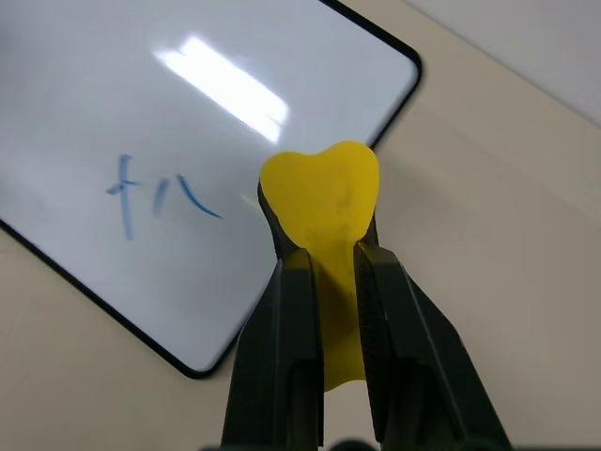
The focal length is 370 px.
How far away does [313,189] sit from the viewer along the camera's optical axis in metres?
0.110

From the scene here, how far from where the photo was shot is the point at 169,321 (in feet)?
0.787

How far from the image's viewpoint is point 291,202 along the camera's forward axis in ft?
0.357

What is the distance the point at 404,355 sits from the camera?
62 mm

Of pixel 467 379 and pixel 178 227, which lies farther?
pixel 178 227

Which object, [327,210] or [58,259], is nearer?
[327,210]

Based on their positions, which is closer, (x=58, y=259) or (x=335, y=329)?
(x=335, y=329)

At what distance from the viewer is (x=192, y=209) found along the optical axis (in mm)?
233

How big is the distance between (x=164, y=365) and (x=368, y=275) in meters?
0.196

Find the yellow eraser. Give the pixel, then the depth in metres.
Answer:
(322, 193), 0.109 metres

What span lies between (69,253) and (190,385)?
116mm

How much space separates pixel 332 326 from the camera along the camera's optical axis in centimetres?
9.6

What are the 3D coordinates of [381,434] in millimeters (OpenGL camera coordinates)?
(17, -42, -73)

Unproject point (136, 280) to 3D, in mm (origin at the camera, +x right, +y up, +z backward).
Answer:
(-104, -36, -241)

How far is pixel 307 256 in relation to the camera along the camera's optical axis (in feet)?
0.294

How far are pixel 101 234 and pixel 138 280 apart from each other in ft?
0.127

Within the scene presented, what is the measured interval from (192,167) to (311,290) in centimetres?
18.1

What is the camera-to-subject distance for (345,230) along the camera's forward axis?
103 millimetres
